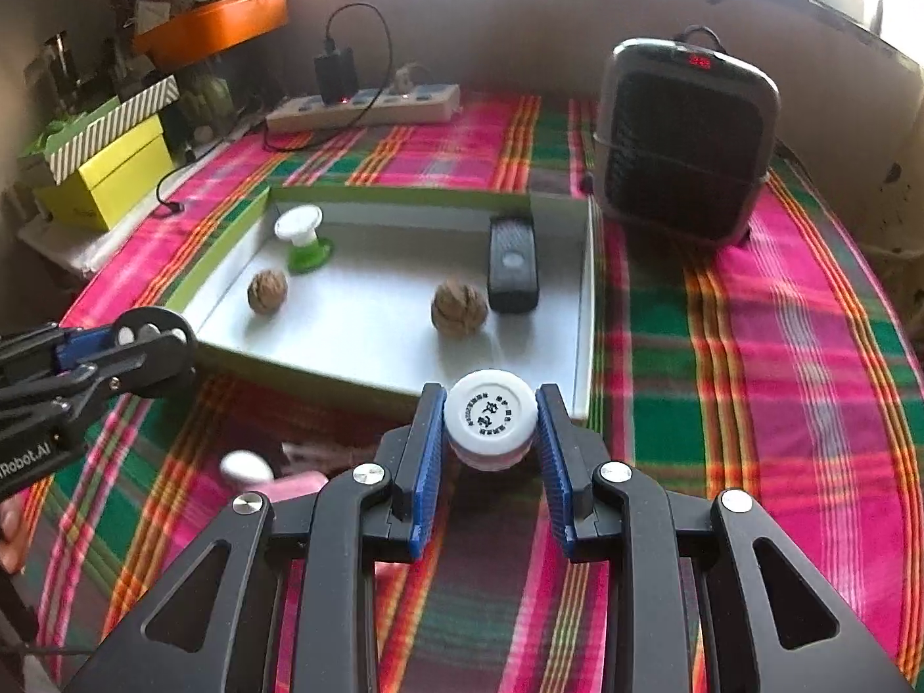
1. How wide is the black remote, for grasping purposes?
2.6 cm
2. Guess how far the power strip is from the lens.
41.5 cm
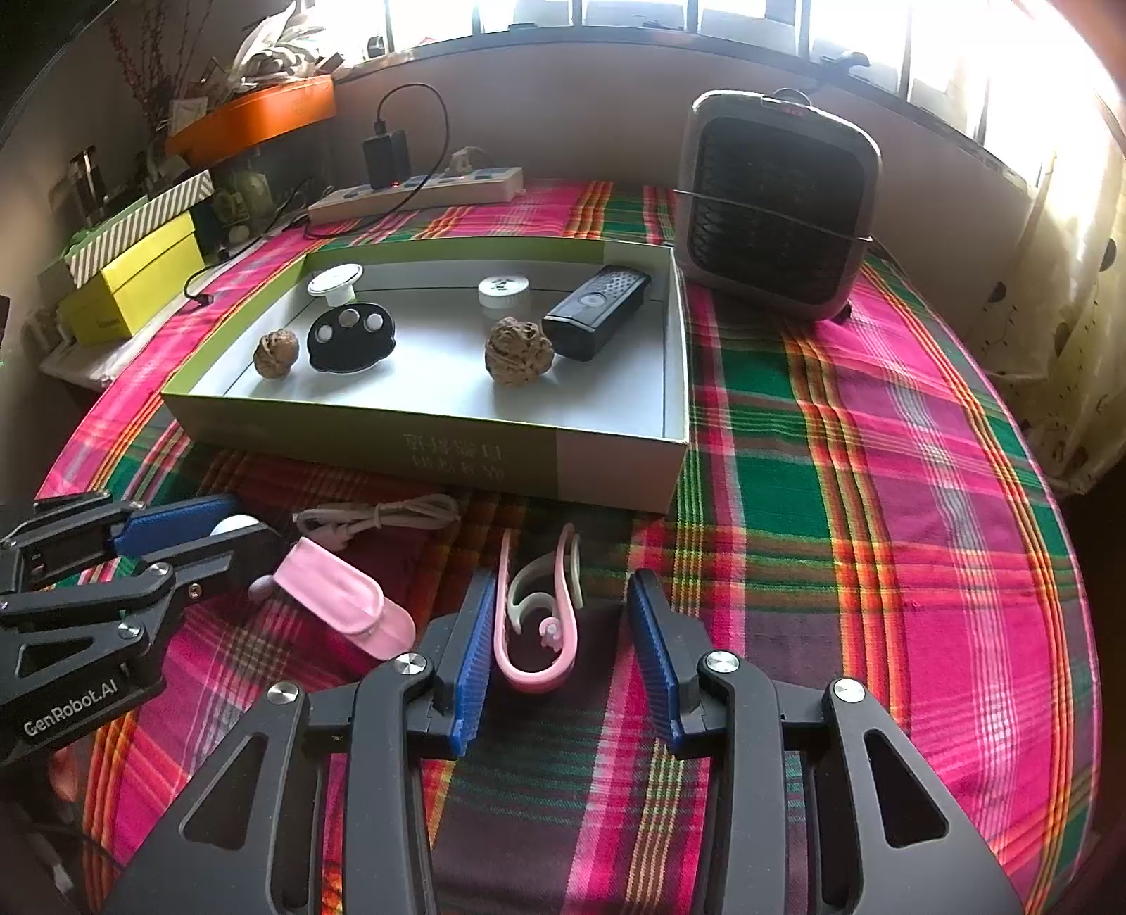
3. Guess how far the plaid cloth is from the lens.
14.0 cm
